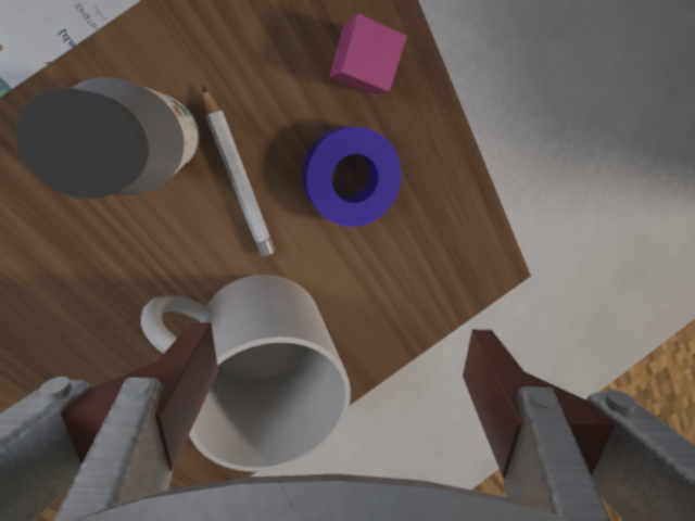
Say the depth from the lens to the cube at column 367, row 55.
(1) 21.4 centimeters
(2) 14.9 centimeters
1
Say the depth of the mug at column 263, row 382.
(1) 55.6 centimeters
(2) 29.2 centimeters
2
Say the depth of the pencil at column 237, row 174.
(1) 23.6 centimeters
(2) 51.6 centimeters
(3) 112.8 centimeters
1
